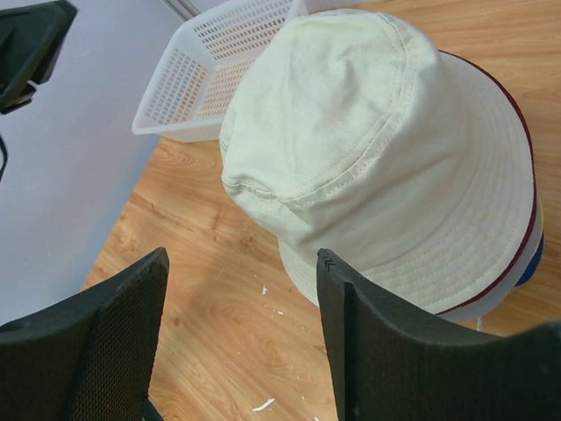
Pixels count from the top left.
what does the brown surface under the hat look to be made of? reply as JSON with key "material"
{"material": "wood"}
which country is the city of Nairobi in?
Kenya
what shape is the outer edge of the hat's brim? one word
round
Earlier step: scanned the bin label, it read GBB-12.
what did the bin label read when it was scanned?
GBB-12
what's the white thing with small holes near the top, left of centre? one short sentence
It's a white perforated basket.
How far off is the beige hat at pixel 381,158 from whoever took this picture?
19.3 cm
